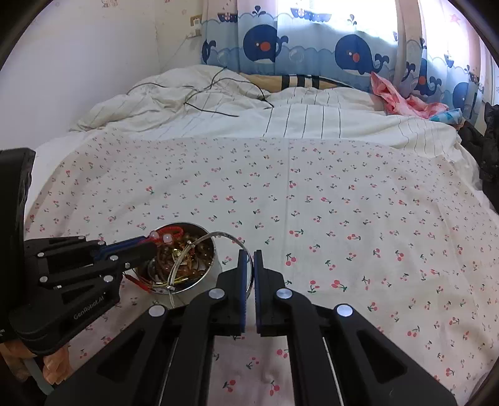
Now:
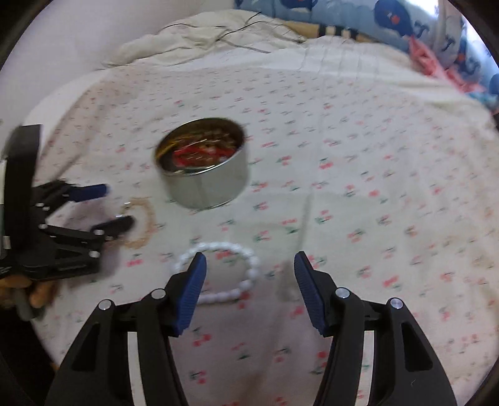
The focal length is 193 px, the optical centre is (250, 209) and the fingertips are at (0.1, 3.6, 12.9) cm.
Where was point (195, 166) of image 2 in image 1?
[174, 277]
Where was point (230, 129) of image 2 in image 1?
[201, 234]
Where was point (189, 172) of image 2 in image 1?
[170, 286]
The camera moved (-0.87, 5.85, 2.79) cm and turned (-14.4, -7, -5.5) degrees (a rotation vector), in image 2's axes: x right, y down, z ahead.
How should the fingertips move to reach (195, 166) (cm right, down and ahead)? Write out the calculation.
Same point in image 1: (174, 277)
Lens distortion: too large to triangulate
Depth ~ 17.2 cm
Right of the camera ~ -5.2 cm
Down from the camera ~ -4.0 cm
Offset = (right, down, depth) - fingertips = (-5.2, -4.0, 17.2) - (0.1, 3.6, 12.9) = (-5.3, -7.6, 4.3) cm
Between the fingers? no
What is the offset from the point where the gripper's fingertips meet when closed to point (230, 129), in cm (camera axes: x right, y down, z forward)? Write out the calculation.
Same point in image 1: (201, 234)
Lens distortion: too large to triangulate
Depth ~ 20.3 cm
Right of the camera ~ -2.3 cm
Down from the camera ~ -9.0 cm
Offset = (right, down, depth) - fingertips = (-2.3, -9.0, 20.3) - (0.1, 3.6, 12.9) = (-2.4, -12.6, 7.4) cm
Between the fingers? no
